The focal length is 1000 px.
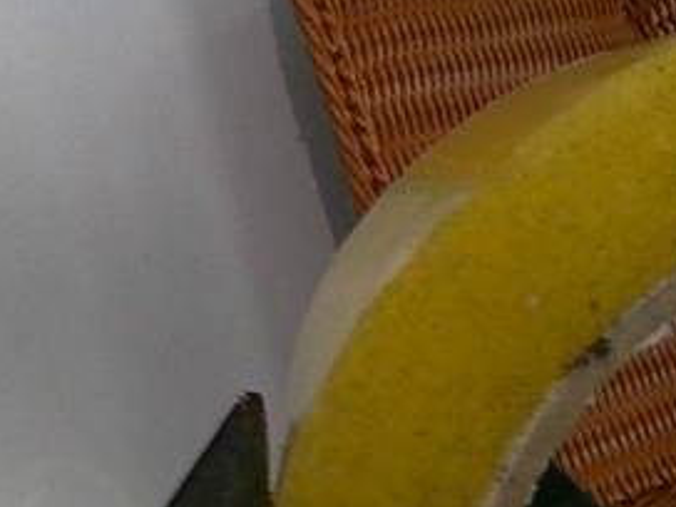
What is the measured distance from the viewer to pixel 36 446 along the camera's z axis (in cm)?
34.2

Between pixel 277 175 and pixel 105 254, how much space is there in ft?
0.267

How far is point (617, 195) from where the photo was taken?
0.243ft

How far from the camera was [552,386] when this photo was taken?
75 millimetres

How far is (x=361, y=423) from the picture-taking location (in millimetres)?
75

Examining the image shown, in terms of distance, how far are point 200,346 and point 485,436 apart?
31.0cm

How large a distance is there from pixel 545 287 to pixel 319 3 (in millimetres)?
319

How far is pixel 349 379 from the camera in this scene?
0.246 ft

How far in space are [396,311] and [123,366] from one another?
303mm

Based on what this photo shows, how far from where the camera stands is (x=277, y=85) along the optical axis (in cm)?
42.9

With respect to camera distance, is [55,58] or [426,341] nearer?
[426,341]

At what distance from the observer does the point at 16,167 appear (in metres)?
0.372

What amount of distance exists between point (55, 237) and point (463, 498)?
1.041 feet

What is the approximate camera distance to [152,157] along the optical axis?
0.396 meters

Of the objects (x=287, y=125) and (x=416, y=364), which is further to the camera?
(x=287, y=125)

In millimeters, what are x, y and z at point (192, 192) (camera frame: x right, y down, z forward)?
(-59, -25, 398)

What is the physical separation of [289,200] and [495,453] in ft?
1.117

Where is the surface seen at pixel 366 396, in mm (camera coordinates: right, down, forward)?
(2, 11, 75)

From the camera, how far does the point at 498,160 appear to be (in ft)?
0.254

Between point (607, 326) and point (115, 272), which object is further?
point (115, 272)

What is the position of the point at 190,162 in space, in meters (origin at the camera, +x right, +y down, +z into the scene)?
(-0.061, -0.037, 0.402)
